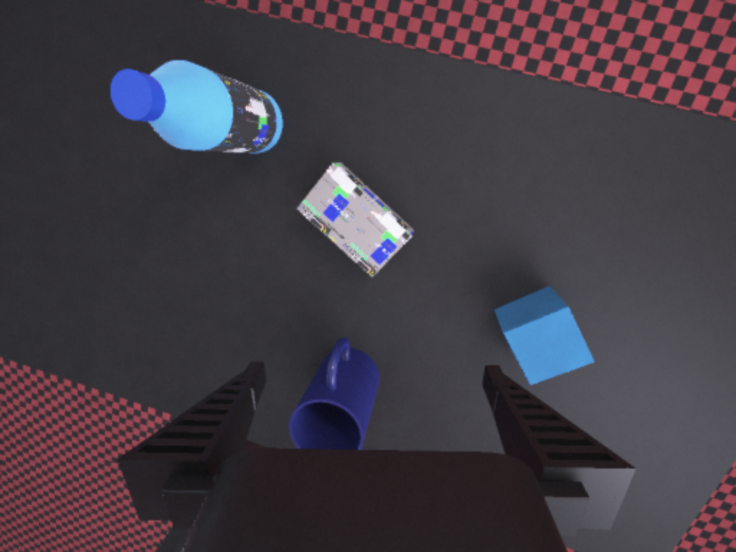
**How far does the arm still need to advance before the fingertips are even with the mug in cm?**
roughly 16.1 centimetres

**Report fingertip-to-box at pixel (355, 219) range. (in cm)**
roughly 23.8 centimetres

**How far should you strafe to line up with the bottle in cm?**
left: 12.9 centimetres

**Which side would I find the mug on relative to my fingers, left or right?**
left

